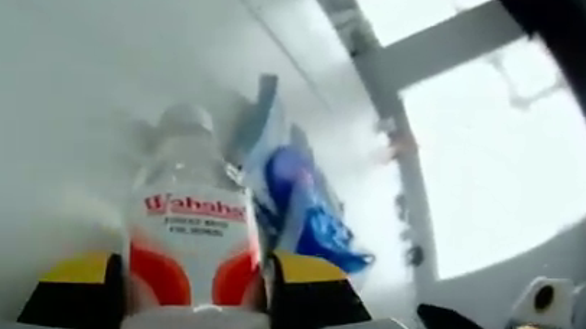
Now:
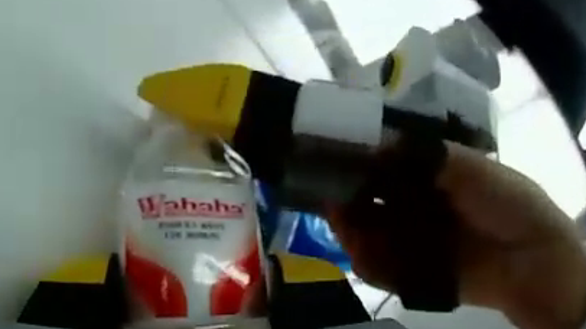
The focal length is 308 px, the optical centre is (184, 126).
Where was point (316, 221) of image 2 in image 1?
[324, 221]
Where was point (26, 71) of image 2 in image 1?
[39, 86]
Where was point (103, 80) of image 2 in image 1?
[114, 87]
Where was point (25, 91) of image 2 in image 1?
[38, 106]
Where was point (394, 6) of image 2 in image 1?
out of view
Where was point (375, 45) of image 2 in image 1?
[396, 27]
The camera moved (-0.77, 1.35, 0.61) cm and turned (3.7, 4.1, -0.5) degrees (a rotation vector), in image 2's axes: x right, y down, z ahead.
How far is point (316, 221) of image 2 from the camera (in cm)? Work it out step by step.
Match in image 1: (324, 221)
Lens distortion: too large to triangulate
Depth ~ 22.6 cm
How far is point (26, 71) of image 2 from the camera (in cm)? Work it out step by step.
Match in image 1: (39, 86)
Lens distortion: too large to triangulate
Depth ~ 12.5 cm
